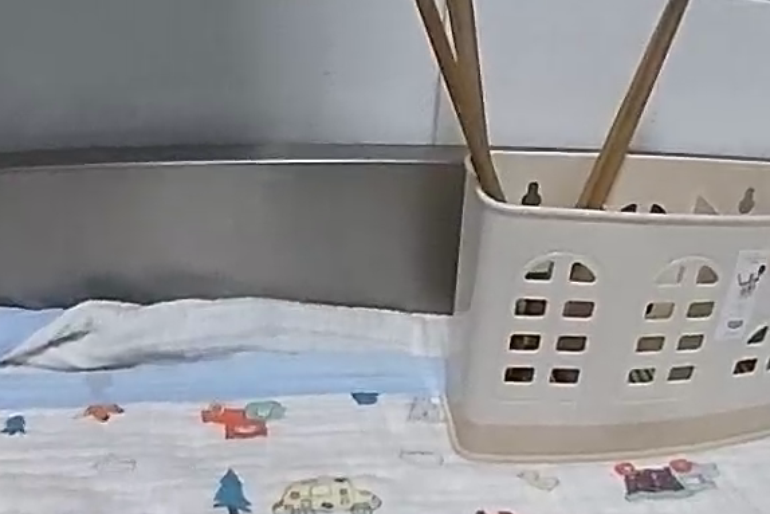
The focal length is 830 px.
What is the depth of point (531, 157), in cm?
39.7
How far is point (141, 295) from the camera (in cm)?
45.9
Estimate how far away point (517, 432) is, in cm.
41.3
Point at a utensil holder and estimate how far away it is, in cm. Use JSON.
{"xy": [645, 324], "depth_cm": 38.6}
